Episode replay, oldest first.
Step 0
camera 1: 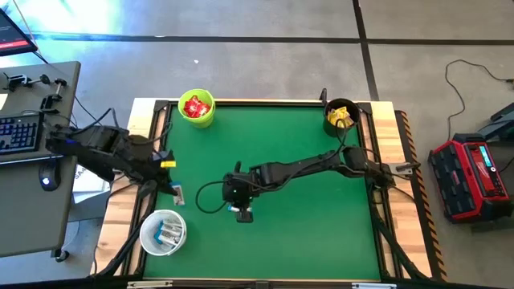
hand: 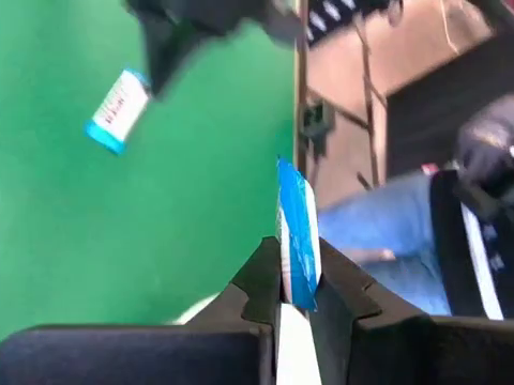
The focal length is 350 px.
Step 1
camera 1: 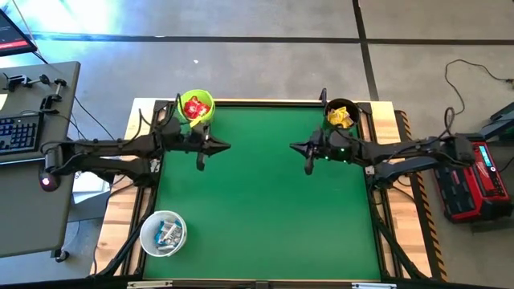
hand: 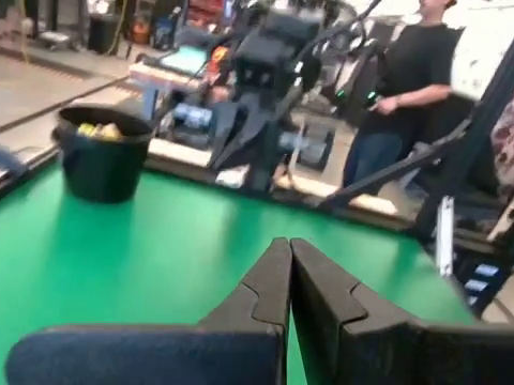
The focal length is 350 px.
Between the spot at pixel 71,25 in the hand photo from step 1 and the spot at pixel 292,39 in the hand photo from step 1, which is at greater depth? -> The spot at pixel 71,25 in the hand photo from step 1
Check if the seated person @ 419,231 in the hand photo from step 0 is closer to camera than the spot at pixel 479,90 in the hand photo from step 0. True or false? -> True
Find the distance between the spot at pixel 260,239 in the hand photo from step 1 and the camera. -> ~571 millimeters
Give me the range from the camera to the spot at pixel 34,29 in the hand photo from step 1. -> ~4354 millimeters
